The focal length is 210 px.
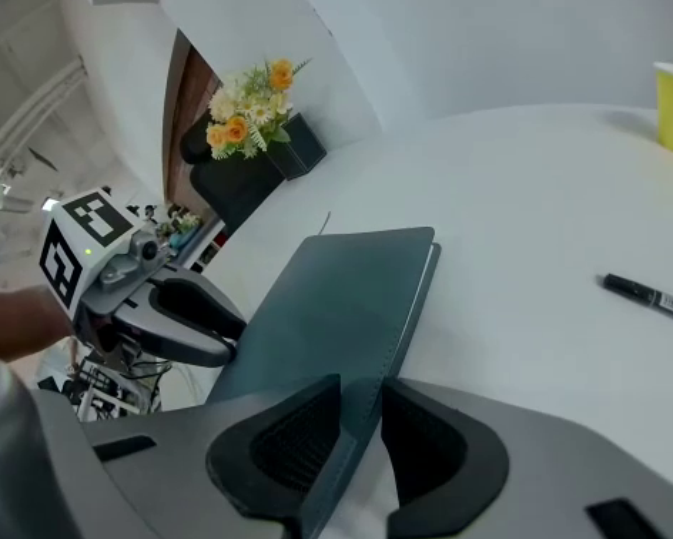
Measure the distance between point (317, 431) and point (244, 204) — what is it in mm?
957

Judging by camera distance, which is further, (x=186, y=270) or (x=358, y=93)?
(x=358, y=93)

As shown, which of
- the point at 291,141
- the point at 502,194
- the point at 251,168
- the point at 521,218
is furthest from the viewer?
the point at 251,168

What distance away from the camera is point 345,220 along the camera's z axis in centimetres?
24.8

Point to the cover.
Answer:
[338,297]

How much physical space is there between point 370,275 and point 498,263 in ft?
0.28

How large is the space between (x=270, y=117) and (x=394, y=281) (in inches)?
13.30

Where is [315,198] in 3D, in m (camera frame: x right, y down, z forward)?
(-0.035, -0.115, 0.345)

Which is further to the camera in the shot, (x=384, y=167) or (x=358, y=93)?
(x=358, y=93)

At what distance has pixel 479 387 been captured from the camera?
83 mm

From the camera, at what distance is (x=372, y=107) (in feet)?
1.18

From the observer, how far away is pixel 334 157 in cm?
45.1

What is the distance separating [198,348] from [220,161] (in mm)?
891

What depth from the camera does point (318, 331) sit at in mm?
146

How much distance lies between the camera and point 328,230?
0.841 ft

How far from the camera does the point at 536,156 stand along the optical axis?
0.14m

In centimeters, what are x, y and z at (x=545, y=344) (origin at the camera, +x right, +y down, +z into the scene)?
(9.9, 3.7, 7.3)

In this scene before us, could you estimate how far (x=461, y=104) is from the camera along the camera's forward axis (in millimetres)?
266
